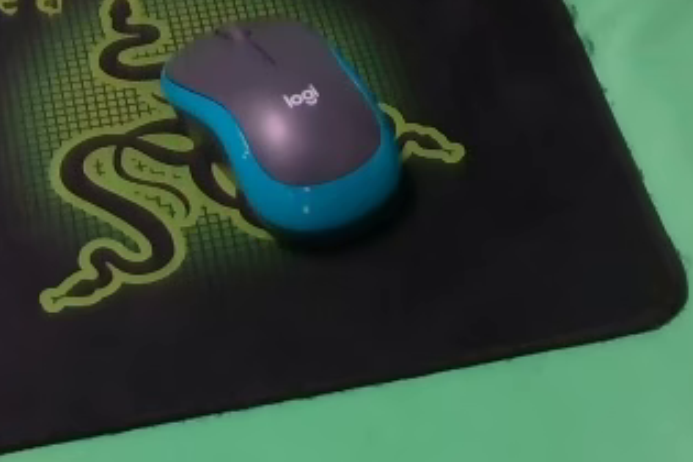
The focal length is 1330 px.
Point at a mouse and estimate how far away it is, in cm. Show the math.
Pixel: (284, 126)
Edge pixels: (231, 167), (355, 71)
Apparent size = √((355 − 231)² + (167 − 71)²) = 157 px
Actual size ≈ 5.1 cm
Distance from the camera = focal length × actual size ÷ apparent size = 1330 × 5.1 ÷ 157 = 43.2 cm
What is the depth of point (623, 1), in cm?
49.8
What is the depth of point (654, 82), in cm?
47.6
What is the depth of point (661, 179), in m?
0.45
